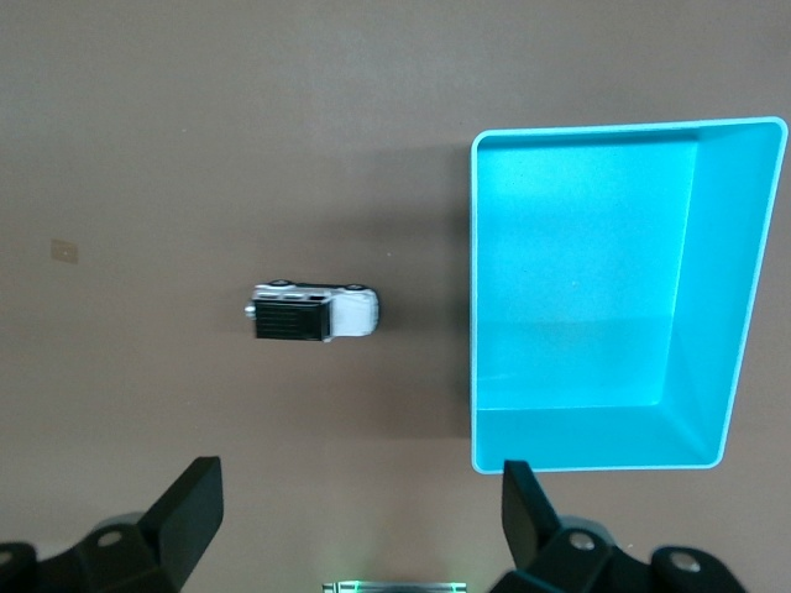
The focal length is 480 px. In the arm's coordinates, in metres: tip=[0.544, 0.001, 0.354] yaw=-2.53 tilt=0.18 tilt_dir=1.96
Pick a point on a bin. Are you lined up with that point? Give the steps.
Bin: pixel (723, 285)
Where the gripper would land: (397, 258)
Gap right in the picture ≈ 0.301 m
Gap up in the picture ≈ -0.012 m
Picture right, in the arm's axes = (cos(yaw), sin(yaw)) = (cos(-2.53), sin(-2.53)) = (-0.819, -0.574)
Picture up, in the arm's axes = (-sin(yaw), cos(yaw)) = (0.574, -0.819)
Move = gap right * picture right + gap up * picture up = 0.301 * (-0.819, -0.574) + (-0.012) * (0.574, -0.819) = (-0.253, -0.163) m
New position = tip + move = (0.544, 0.001) + (-0.253, -0.163) = (0.291, -0.162) m
Distance to move = sqrt((-0.253)^2 + (-0.163)^2) = 0.301 m
Lined up (within 0.02 m)? 0.301 >= 0.02, so no
